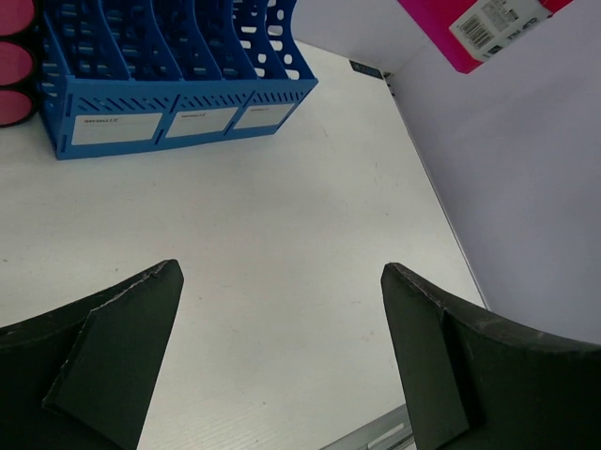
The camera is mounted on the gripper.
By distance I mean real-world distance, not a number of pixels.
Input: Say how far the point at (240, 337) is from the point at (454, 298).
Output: The point at (454, 298) lies at a distance from the point at (240, 337) of about 36.5 cm.
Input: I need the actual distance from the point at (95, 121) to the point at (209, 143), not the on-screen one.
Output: Between the point at (95, 121) and the point at (209, 143), the distance is 17.8 cm.
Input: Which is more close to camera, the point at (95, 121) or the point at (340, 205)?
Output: Between the point at (340, 205) and the point at (95, 121), the nearer to the camera turns out to be the point at (95, 121).
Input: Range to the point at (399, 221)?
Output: The point at (399, 221) has a depth from the camera of 69.8 cm.
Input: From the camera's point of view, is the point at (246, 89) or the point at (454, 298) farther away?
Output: Ranking the point at (454, 298) and the point at (246, 89) by depth, the farther comes out as the point at (246, 89).
